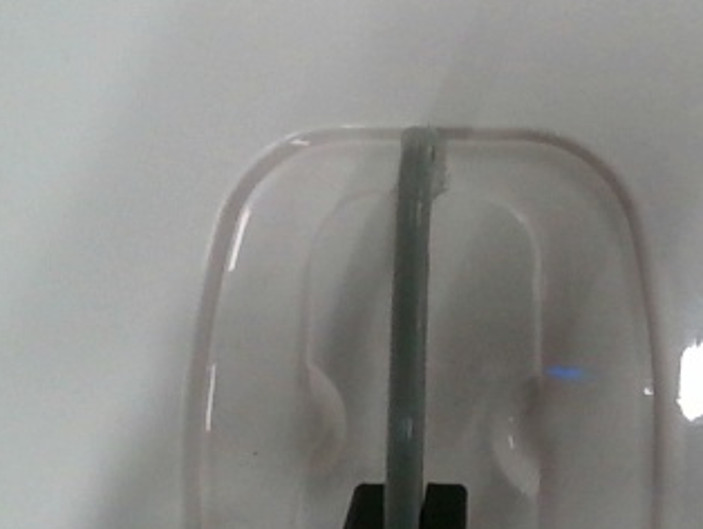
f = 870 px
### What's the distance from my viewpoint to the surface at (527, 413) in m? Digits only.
0.18

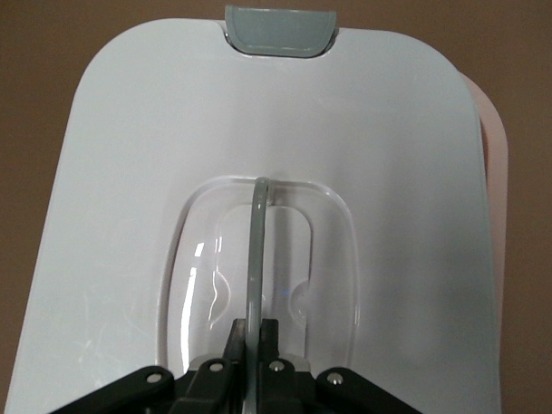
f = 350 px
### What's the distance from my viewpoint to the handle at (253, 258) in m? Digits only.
0.15

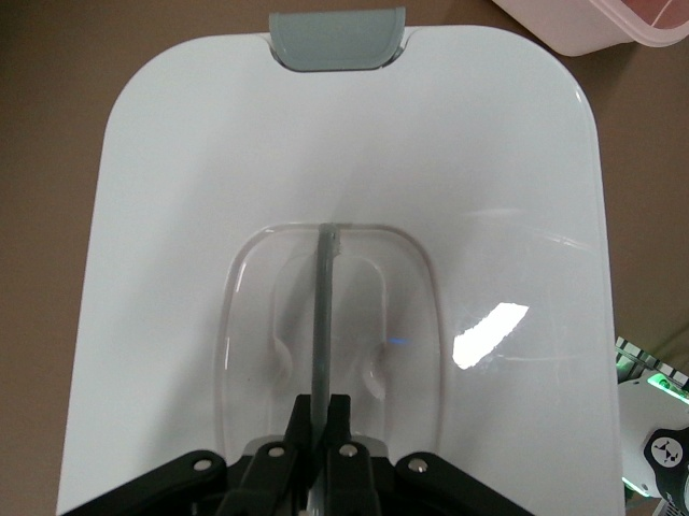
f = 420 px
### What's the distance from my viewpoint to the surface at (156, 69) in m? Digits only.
0.20

